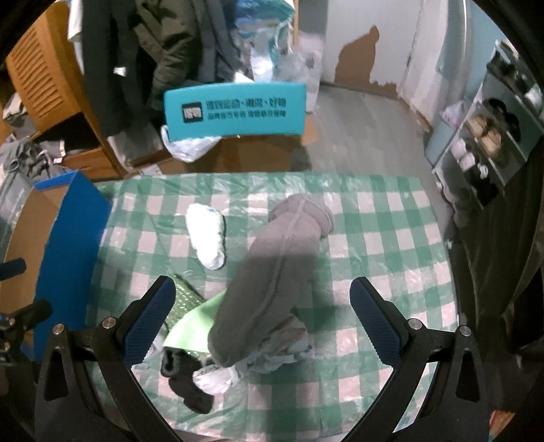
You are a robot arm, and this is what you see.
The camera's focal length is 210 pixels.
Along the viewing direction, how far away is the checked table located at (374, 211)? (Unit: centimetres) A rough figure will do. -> Looks like 31 centimetres.
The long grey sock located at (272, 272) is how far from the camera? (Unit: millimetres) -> I'd say 203 millimetres.
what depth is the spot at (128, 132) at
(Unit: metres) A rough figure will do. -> Roughly 0.64 metres from the viewpoint.
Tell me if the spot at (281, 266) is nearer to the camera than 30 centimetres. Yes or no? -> yes
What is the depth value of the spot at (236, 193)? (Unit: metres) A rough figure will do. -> 0.33 metres, roughly.
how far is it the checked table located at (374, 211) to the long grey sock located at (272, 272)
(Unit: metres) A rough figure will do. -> About 0.22 metres.
